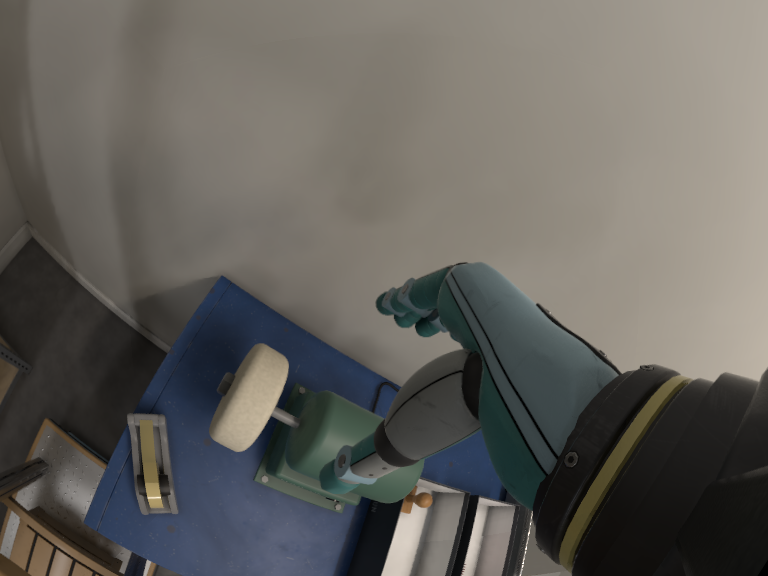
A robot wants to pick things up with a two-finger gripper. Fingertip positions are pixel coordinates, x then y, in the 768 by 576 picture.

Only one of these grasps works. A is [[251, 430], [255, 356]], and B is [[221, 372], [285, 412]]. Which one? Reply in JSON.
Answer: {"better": "B", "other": "too_narrow"}

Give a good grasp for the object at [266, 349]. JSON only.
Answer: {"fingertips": [[225, 380], [278, 410]]}

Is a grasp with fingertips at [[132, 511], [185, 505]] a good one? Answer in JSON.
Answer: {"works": false, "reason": "off_balance"}

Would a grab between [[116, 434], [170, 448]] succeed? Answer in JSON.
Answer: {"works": true}

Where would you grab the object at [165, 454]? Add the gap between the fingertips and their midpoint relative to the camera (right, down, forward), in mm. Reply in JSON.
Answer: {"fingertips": [[128, 465], [175, 466]], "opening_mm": 71, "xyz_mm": [-316, 243, 316]}

